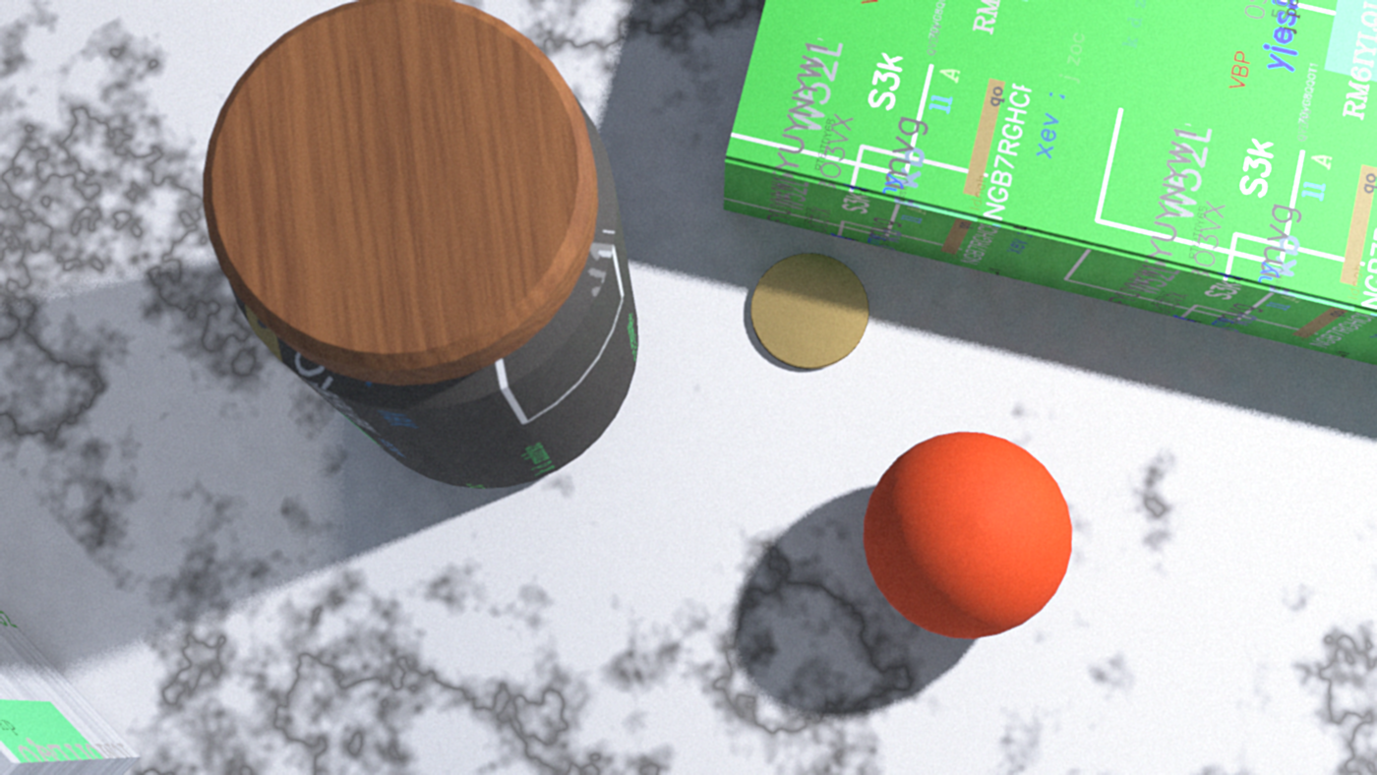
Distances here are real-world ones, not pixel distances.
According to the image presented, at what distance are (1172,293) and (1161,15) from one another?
2.15 inches

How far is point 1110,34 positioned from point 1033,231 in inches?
1.68

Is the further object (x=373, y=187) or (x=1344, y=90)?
(x=1344, y=90)

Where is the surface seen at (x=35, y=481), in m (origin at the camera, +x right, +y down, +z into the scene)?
(-0.135, 0.019, 0.365)

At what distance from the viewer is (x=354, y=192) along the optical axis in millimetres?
255

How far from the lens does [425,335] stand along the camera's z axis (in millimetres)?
251

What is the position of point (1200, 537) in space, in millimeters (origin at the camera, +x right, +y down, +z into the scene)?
(104, 31, 360)

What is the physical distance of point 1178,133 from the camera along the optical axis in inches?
13.45

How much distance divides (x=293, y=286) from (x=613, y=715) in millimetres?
136

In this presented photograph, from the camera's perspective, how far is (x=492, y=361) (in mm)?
262

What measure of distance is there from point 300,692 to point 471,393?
0.116 metres

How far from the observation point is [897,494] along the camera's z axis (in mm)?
330

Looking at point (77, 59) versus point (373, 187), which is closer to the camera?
point (373, 187)

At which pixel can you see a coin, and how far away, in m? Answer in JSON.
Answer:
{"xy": [809, 311], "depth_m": 0.368}

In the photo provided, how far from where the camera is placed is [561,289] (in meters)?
0.258

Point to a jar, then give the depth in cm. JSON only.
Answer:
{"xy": [428, 237], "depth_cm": 25.4}

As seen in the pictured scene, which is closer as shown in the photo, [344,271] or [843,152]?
[344,271]

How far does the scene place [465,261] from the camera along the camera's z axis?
25.3cm

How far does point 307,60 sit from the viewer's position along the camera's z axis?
0.259 meters
